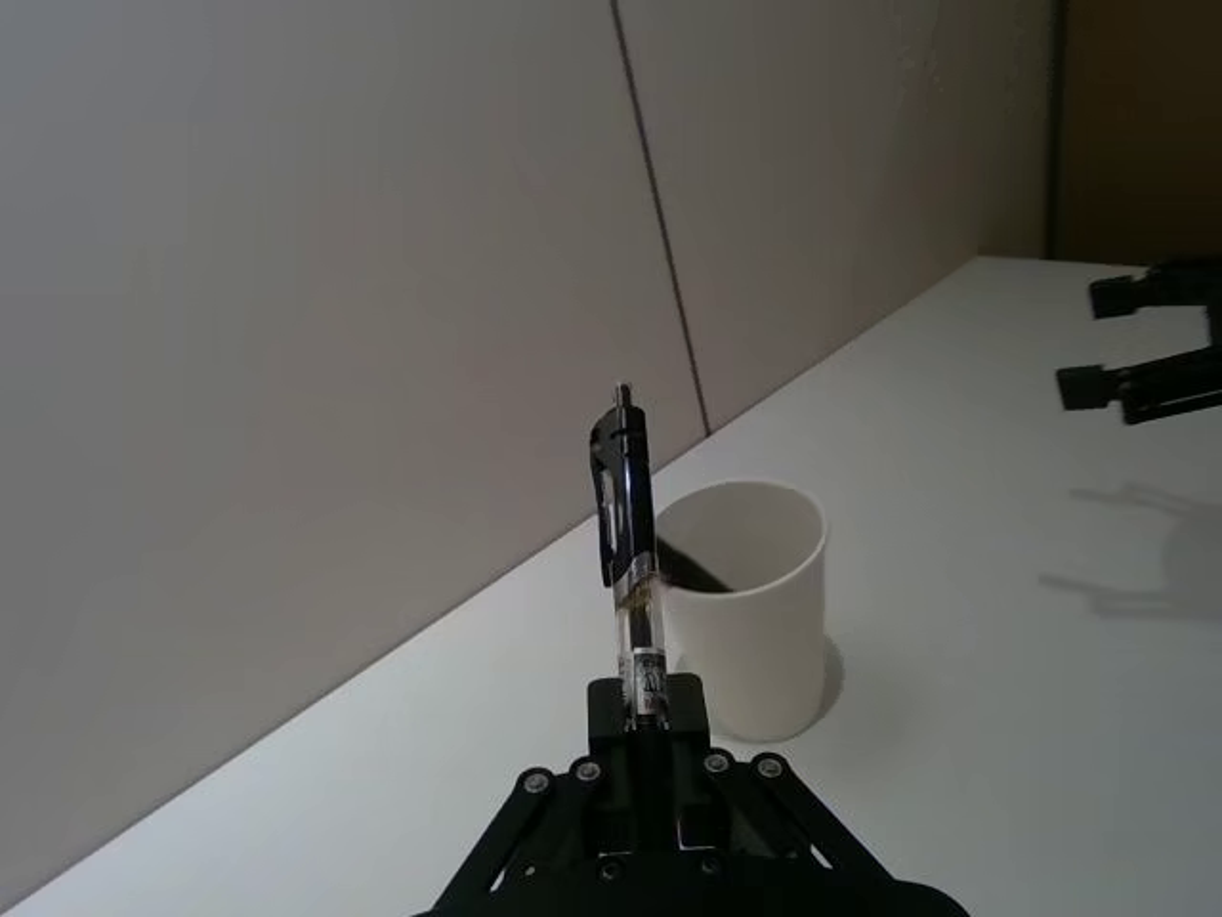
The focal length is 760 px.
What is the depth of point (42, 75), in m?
0.32
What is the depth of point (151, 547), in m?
0.40
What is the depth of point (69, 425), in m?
0.36
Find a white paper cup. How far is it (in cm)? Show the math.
Location: (757, 533)
Edges: (741, 482), (741, 738)
Size in the image = 738 − 482 = 256 px
Physical size ≈ 12.6 cm
Distance from the camera = focal length × physical size / size in the image = 760 × 12.6 / 256 = 37.4 cm
